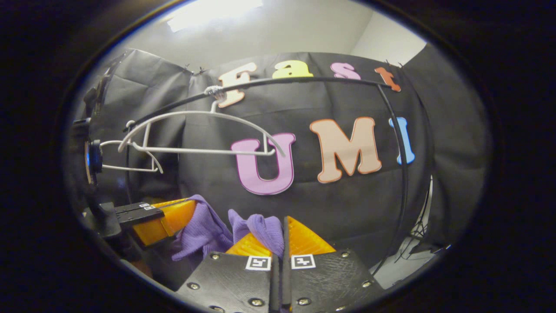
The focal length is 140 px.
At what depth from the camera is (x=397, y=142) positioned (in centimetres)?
54.3

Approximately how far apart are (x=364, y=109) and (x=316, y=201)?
1.905 ft

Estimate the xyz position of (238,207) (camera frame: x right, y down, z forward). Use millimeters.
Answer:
(-189, 251, 593)

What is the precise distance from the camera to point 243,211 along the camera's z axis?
588mm

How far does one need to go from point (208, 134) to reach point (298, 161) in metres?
0.49

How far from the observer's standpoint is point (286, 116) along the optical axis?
612 mm

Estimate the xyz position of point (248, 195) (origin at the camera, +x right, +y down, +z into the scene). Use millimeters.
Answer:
(-139, 185, 602)

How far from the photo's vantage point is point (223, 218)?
0.58 meters

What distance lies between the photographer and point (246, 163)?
2.059 ft

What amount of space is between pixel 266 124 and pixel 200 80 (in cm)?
72.9

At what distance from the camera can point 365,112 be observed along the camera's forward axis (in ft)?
1.90

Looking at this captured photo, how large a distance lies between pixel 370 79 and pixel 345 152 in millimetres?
647

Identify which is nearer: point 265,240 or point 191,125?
point 265,240

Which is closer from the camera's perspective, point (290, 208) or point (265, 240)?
point (265, 240)

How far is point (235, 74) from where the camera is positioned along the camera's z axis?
69.1 cm

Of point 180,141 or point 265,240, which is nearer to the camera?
point 265,240

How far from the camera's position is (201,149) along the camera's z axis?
2.105ft

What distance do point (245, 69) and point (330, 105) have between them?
1.907ft

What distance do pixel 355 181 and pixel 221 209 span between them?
0.65 m

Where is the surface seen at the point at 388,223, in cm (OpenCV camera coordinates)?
(59.4, 38.8, 49.9)

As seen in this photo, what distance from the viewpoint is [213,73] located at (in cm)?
74.1
